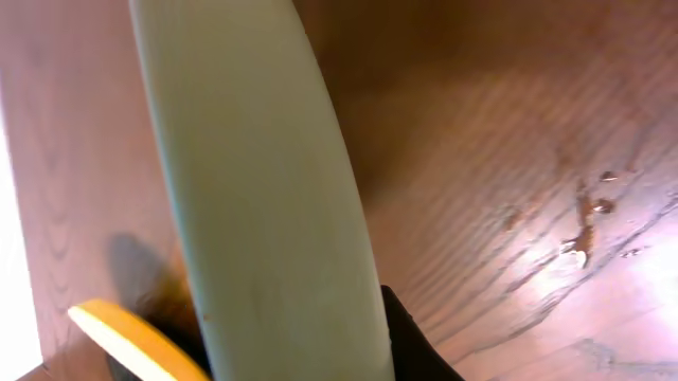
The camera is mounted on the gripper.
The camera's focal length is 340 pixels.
camera proximity pixel x=442, y=322 vs pixel x=494, y=183	pixel x=494, y=183
measured depth of pixel x=109, y=84	26.3 cm
viewer distance to pixel x=51, y=310	67.8 cm
depth reading for pixel x=67, y=122	32.7 cm
